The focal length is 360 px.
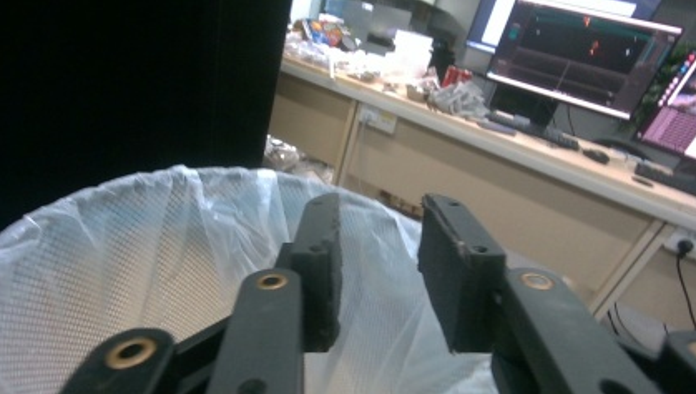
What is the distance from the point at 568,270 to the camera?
4.304ft

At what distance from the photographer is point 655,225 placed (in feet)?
3.688

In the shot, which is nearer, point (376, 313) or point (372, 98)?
point (376, 313)

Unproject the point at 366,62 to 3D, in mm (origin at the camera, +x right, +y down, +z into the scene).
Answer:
(77, -573, 1537)

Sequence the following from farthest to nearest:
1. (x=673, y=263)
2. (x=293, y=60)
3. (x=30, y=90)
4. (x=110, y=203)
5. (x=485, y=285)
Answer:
(x=293, y=60) → (x=673, y=263) → (x=30, y=90) → (x=110, y=203) → (x=485, y=285)

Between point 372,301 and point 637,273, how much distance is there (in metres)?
1.332

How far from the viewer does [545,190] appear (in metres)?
1.257

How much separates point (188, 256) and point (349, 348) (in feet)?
0.444

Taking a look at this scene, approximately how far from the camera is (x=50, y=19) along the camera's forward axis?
74.4 centimetres

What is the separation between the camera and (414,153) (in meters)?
1.441

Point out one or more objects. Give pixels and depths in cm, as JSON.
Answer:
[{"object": "beige desk", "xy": [529, 155], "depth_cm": 122.3}]

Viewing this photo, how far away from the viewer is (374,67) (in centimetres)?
152.3

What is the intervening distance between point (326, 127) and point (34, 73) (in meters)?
0.986

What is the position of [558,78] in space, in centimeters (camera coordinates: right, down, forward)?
(83.7, -46.9, 142.5)

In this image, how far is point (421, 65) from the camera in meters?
1.561

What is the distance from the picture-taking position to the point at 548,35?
140.6 centimetres

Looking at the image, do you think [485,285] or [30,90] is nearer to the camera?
[485,285]

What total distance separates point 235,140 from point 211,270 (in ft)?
3.364
